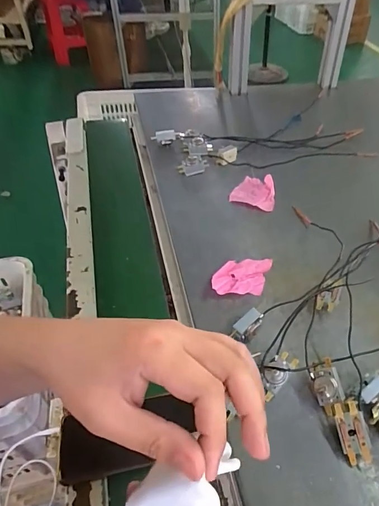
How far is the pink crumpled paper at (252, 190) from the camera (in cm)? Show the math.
Opposite edges: (229, 194), (275, 194)
Physical size ≈ 8.2 cm
Apparent size = 275 − 229 = 46 px
Focal length ≈ 380 px
Depth = focal length × physical size ÷ apparent size = 380 × 8.2 ÷ 46 = 67.7 cm
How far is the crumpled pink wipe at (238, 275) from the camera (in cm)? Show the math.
Opposite edges: (211, 279), (265, 279)
Physical size ≈ 7.8 cm
Apparent size = 265 − 211 = 54 px
Depth = focal length × physical size ÷ apparent size = 380 × 7.8 ÷ 54 = 54.9 cm
